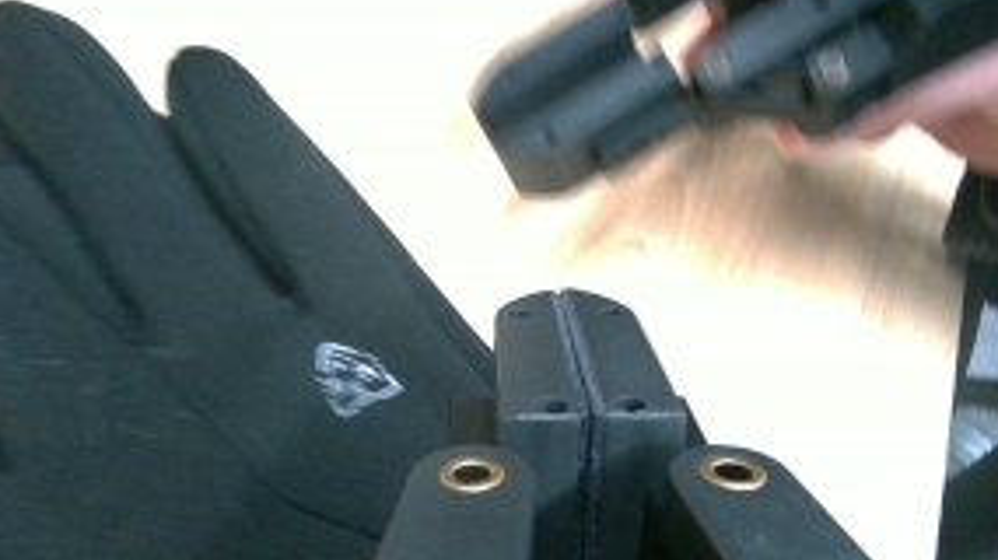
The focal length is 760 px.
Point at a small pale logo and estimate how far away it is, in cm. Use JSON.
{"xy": [355, 379], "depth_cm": 16.6}
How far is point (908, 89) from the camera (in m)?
0.164
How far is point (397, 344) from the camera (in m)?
0.173
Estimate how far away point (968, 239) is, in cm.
28.8
